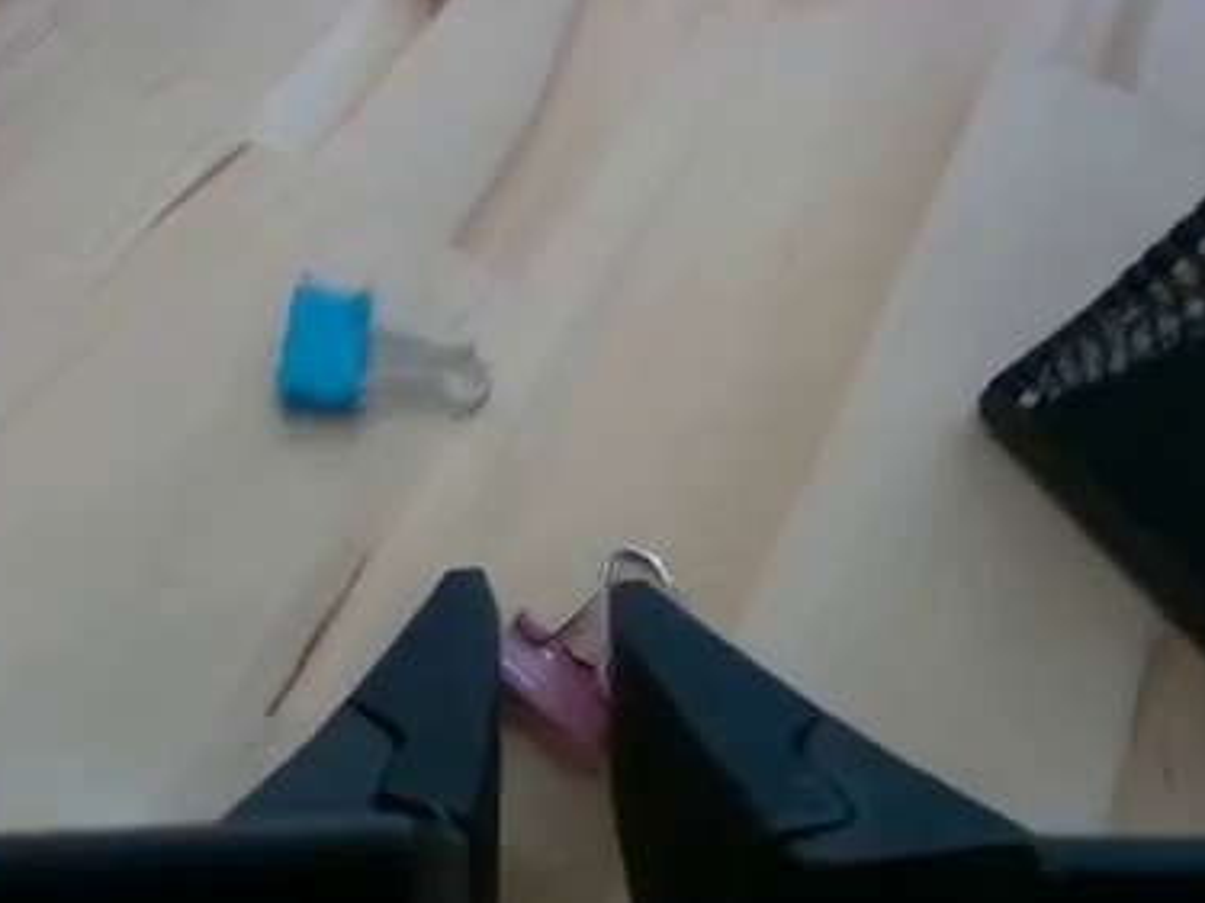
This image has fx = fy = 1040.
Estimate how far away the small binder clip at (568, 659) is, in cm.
10.3
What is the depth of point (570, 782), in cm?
9.4
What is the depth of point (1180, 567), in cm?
10.3
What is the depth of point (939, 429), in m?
0.111
